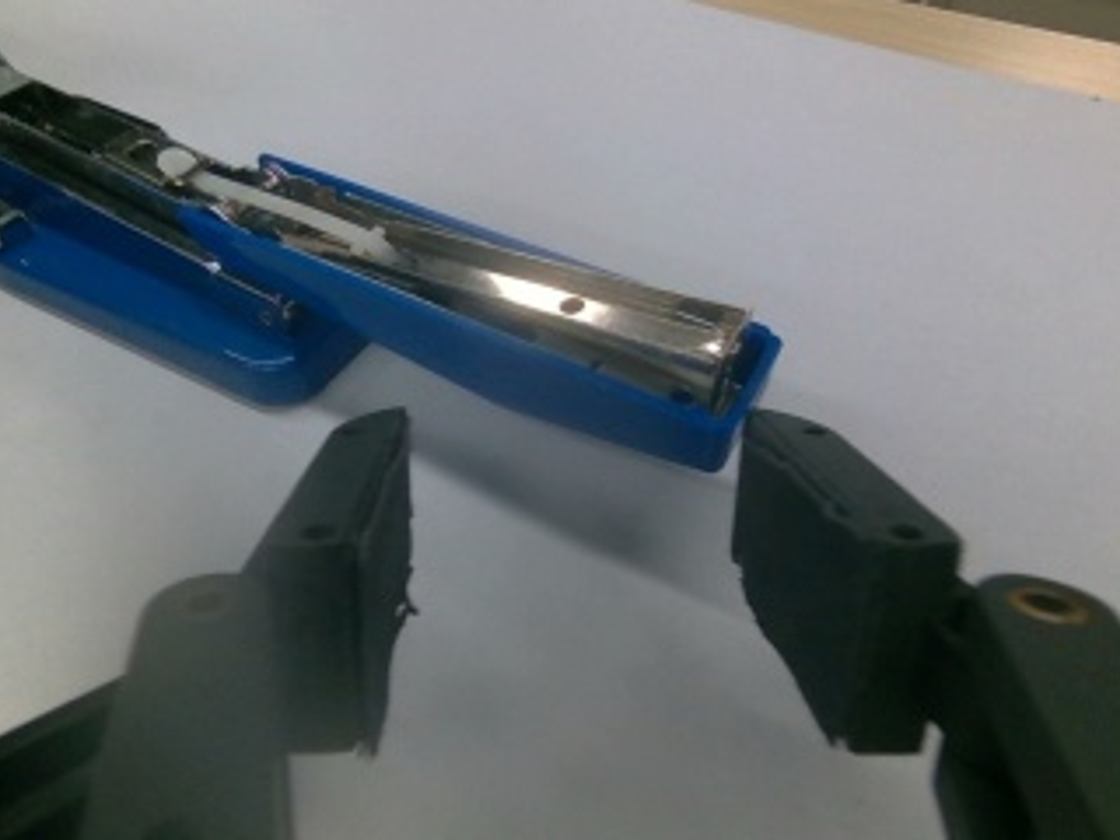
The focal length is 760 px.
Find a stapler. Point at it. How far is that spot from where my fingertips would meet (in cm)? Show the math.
Where the fingertips would meet: at (566, 463), depth: about 11.2 cm
Stapler: at (257, 267), depth: about 14.9 cm
Forward = object depth - fingertip depth = 14.9 - 11.2 = 3.7 cm
Right of the fingertips: about -5.8 cm
Down from the fingertips: about -3.6 cm
Distance = sqrt(forward^2 + right^2 + down^2) = sqrt(3.7^2 + (-5.8)^2 + (-3.6)^2) = 7.8 cm
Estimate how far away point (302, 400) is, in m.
0.157
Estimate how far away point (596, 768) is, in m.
0.112
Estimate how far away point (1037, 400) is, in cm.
15.5
